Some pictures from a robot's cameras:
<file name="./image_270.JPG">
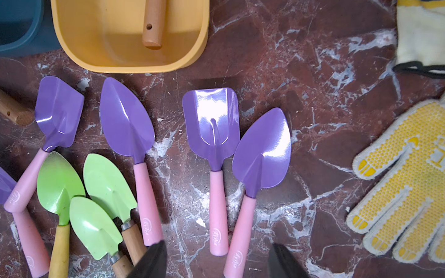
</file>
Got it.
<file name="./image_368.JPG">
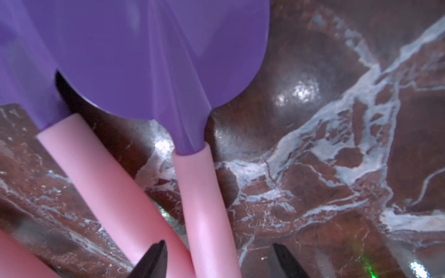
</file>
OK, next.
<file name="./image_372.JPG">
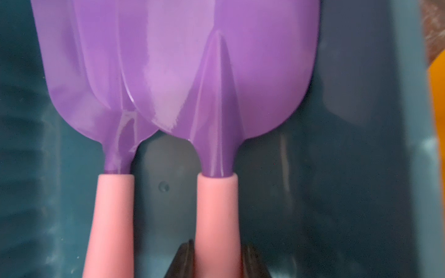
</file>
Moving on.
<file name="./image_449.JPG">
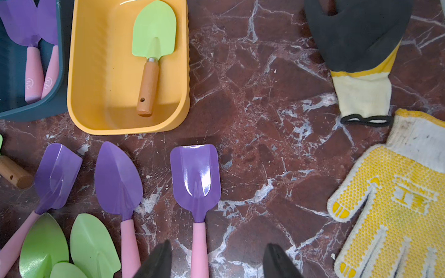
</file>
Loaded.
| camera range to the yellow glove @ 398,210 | 27.4 centimeters |
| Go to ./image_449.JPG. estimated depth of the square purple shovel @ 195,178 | 29.6 centimeters |
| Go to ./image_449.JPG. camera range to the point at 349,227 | 28.3 centimeters |
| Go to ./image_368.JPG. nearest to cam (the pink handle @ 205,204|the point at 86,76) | The point at 86,76 |
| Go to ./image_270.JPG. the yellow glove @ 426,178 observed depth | 25.9 centimeters |
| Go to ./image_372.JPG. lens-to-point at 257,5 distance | 7.9 centimeters |
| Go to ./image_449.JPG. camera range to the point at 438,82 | 29.7 centimeters |
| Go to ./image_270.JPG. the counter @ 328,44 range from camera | 25.0 centimeters |
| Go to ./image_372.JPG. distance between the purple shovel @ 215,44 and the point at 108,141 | 7.1 centimeters |
